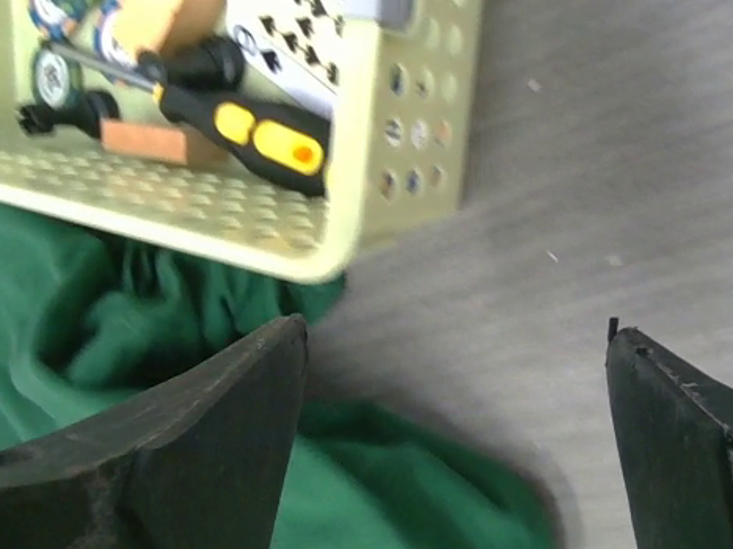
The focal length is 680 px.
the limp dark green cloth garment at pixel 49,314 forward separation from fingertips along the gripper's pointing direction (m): 0.063
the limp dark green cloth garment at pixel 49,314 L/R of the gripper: left
